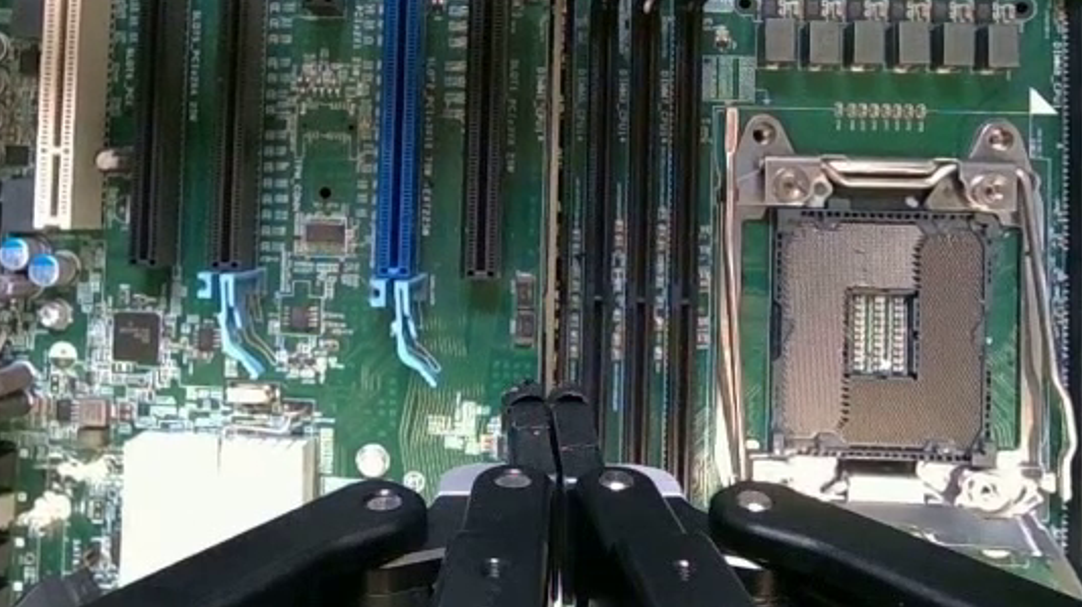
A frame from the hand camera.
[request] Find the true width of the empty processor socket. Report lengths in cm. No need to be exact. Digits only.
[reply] 5
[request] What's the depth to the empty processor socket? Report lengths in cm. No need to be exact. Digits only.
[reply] 19
